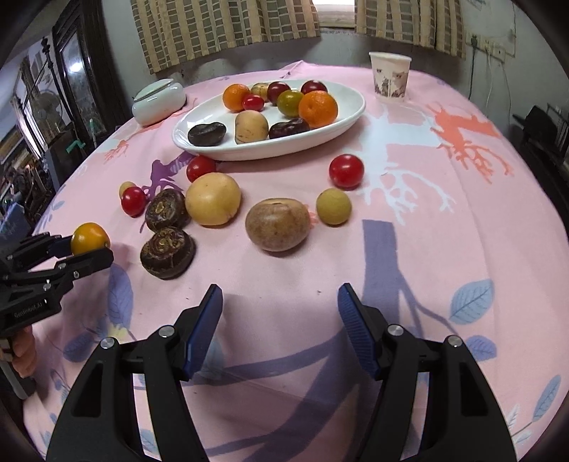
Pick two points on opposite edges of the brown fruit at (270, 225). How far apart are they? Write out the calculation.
Actual span ≈ 4.1 cm
Endpoints: (245, 225), (310, 225)
Span in pixels = 310 − 245 = 65 px
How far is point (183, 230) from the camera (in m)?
0.156
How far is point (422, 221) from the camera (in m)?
0.140
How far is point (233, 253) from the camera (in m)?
0.153
